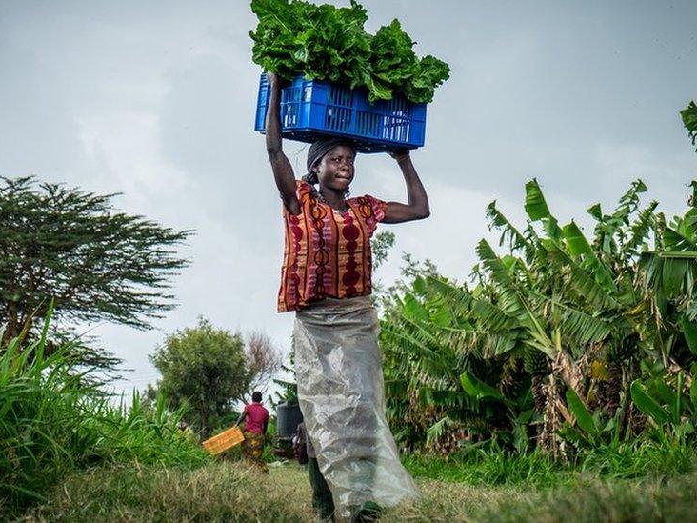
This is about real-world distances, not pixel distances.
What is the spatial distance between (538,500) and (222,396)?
34.4m

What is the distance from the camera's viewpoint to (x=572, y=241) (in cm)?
1308

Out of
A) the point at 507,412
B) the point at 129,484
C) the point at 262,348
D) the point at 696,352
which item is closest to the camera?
the point at 129,484

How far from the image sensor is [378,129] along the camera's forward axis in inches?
259

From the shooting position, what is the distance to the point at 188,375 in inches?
1481

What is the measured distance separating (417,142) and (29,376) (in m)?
3.12

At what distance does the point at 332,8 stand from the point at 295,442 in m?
11.3

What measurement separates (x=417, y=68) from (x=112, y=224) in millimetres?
28948

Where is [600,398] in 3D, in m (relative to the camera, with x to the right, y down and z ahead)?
(3.19, 1.74, 13.03)

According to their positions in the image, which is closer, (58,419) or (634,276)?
(58,419)

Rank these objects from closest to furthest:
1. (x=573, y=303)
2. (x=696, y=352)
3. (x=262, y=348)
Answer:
(x=696, y=352)
(x=573, y=303)
(x=262, y=348)

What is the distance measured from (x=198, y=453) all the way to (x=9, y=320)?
23.8 metres

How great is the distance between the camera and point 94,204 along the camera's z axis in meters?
34.8

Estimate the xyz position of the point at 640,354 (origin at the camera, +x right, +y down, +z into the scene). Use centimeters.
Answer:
(361, 115, 1273)

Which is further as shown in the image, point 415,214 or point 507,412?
point 507,412

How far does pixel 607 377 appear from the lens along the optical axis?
12.5m

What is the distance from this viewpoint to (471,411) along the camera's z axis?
15.4 m

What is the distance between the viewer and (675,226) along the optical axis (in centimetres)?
1315

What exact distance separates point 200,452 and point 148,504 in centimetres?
370

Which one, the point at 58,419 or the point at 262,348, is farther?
the point at 262,348

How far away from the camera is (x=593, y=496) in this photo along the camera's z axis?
12.0 ft

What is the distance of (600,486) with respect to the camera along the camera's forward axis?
4.36 m

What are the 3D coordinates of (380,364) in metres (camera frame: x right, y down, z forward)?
(0.20, 0.64, 6.34)
